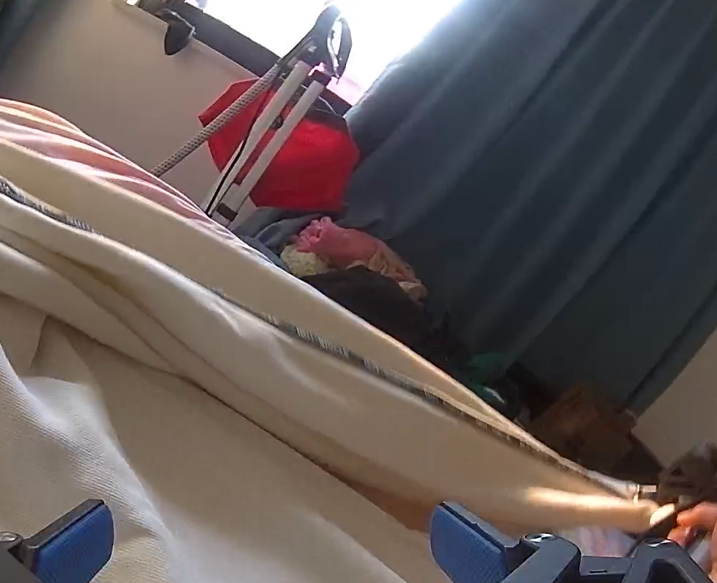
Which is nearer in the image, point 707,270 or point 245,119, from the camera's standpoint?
point 245,119

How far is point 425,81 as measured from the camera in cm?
154.1

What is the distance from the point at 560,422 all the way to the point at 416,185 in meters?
0.896

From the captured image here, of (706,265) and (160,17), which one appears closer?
(160,17)

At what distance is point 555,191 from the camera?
1686 mm

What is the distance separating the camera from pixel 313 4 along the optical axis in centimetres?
162.7

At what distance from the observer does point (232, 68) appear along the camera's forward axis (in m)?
1.528

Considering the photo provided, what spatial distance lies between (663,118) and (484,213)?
77.8cm

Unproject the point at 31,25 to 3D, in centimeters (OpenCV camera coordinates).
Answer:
(-99.7, -91.8, 139.3)

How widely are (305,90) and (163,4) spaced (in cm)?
73.4

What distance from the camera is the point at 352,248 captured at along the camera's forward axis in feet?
4.763

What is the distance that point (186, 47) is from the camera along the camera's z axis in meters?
1.496

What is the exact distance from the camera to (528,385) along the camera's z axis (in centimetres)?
185.2

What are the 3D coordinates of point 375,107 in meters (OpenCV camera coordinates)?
(0.062, -0.539, 1.541)

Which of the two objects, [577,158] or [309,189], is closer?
[309,189]

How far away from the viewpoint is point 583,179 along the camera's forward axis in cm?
167.4

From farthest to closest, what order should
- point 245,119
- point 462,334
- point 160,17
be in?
point 462,334 → point 160,17 → point 245,119

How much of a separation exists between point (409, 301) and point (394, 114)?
24.84 inches

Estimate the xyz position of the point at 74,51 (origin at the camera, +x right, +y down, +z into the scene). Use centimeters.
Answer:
(-85.0, -79.8, 144.5)

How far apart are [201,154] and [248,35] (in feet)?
1.447

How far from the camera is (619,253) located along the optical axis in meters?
1.764

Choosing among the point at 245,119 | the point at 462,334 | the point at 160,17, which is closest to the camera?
the point at 245,119

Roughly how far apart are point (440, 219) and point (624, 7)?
1.025 meters
